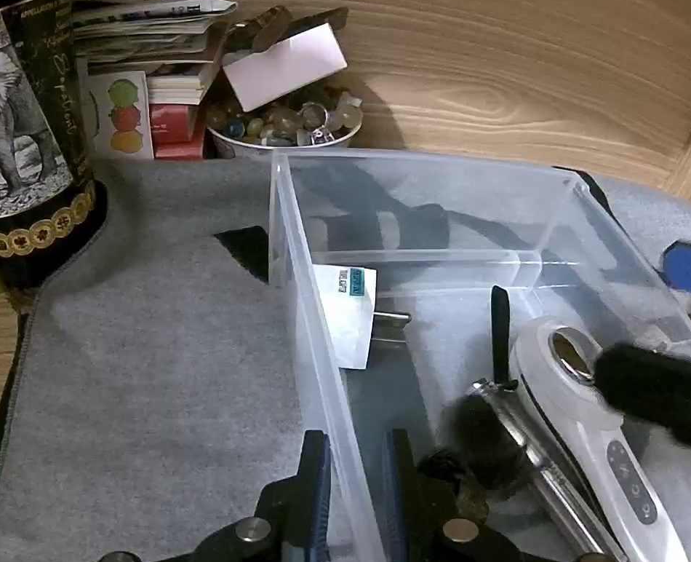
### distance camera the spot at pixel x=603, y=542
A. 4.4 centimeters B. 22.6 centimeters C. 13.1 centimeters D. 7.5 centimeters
C.

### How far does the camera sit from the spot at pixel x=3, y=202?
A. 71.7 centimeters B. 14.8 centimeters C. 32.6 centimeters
B.

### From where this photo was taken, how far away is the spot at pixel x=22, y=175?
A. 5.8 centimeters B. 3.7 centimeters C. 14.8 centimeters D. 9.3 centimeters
C.

